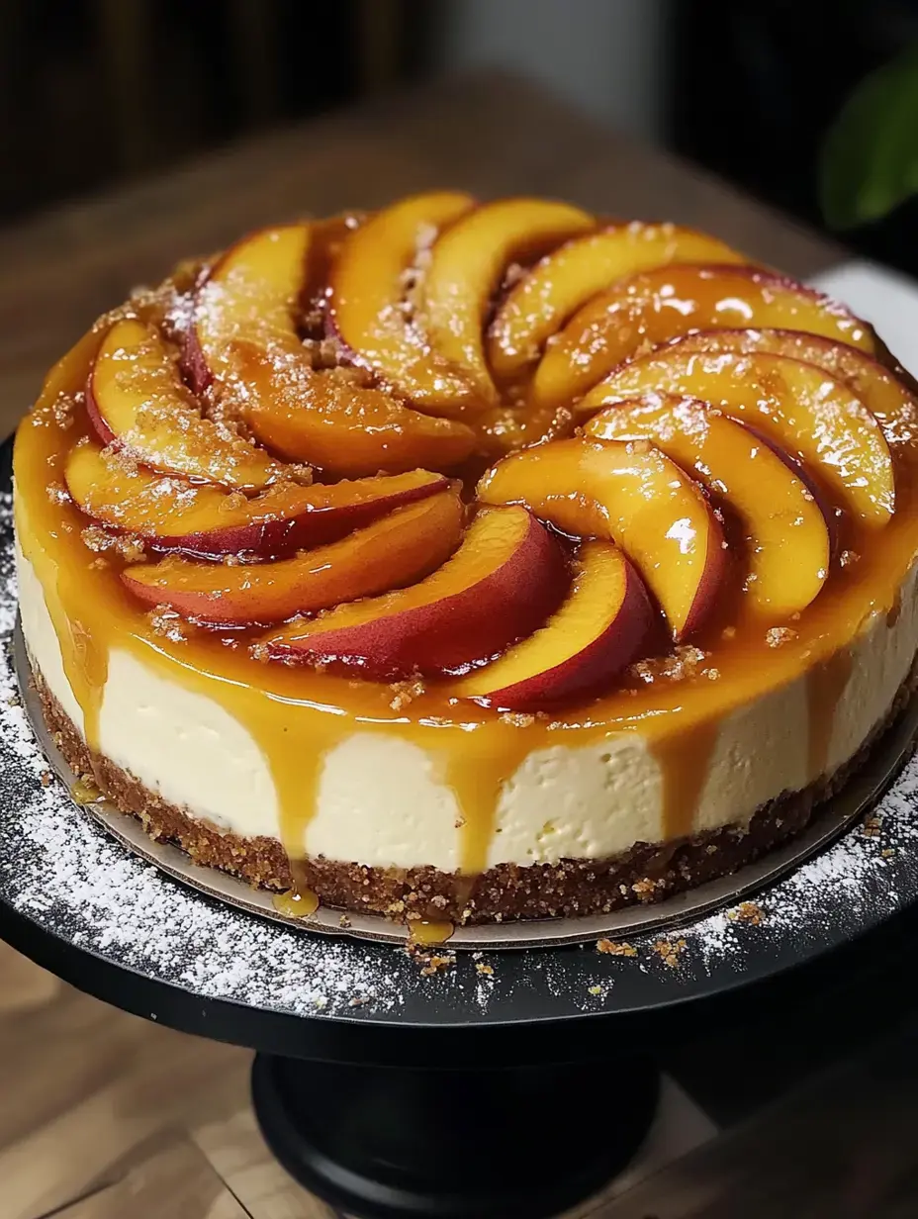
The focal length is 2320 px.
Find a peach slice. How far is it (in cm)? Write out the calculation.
Position in the image: (226, 510)
Endpoints: (72, 495), (445, 488)
Span in the image = √((445 - 72)² + (495 - 488)²) = 373 px
Physical span ≈ 8.0 cm
Distance = focal length × physical span / span in the image = 2320 × 8.0 / 373 = 49.8 cm
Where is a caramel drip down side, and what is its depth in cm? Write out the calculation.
Position in the image: (824, 707)
Endpoints: (812, 779), (837, 652)
Span in the image = √((837 - 812)² + (779 - 652)²) = 129 px
Physical span ≈ 2.8 cm
Distance = focal length × physical span / span in the image = 2320 × 2.8 / 129 = 50.4 cm
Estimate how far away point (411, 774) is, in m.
0.476
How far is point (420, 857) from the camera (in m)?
0.489
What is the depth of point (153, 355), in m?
0.553
